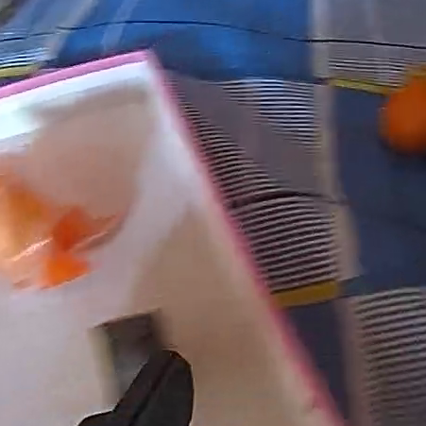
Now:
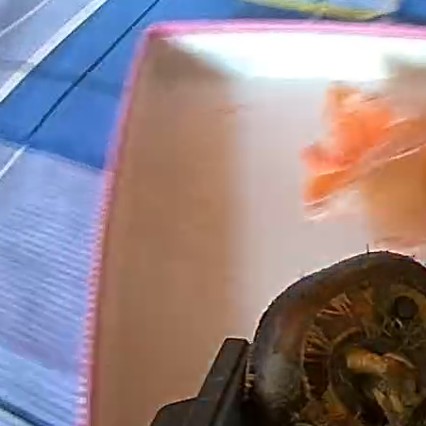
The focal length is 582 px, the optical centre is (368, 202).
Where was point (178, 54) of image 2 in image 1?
out of view
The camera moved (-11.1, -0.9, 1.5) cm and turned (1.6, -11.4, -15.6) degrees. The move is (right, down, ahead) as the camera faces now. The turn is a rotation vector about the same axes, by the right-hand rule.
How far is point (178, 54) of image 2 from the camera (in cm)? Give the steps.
Match in image 1: out of view, so can't triangulate
Estimated depth ≈ 25.4 cm
